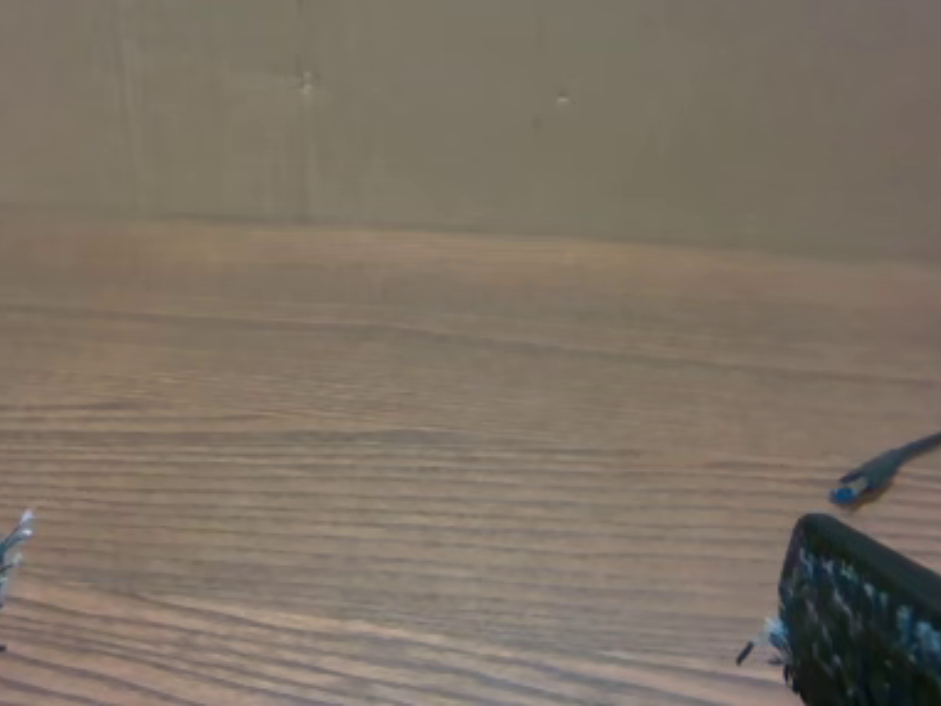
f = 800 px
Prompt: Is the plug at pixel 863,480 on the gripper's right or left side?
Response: Right

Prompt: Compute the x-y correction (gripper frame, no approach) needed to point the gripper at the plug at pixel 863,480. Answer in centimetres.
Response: 21.4 cm to the right, 17.5 cm down

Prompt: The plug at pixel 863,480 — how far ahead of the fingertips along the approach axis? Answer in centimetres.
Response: About 22.2 cm

